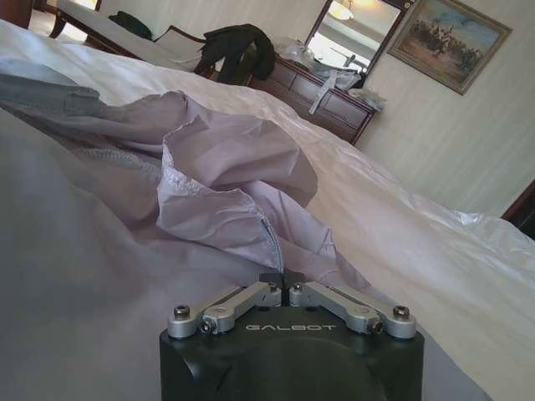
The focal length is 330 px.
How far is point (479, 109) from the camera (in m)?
3.02
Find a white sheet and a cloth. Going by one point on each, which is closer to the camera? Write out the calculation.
White sheet: at (460, 267), depth ≈ 52.2 cm
Cloth: at (229, 42), depth ≈ 268.8 cm
Comparison: 52.2 < 268.8
Answer: white sheet
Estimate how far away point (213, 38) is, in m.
2.81
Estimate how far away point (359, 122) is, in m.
2.87
